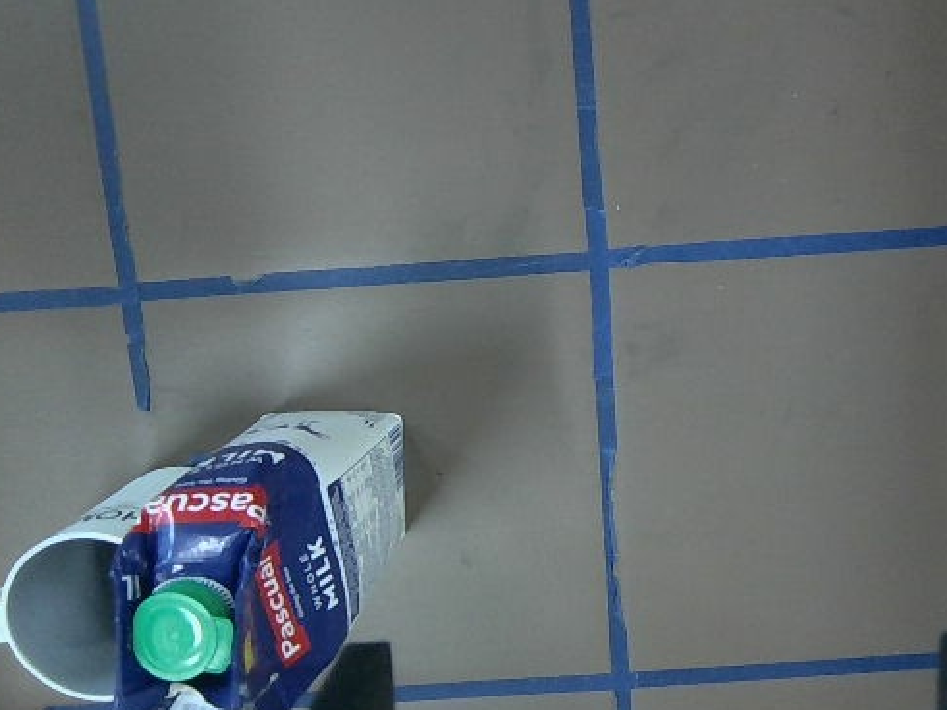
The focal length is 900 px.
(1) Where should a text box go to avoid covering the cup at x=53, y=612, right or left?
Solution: right
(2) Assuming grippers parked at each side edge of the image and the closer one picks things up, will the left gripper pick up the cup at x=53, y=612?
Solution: yes
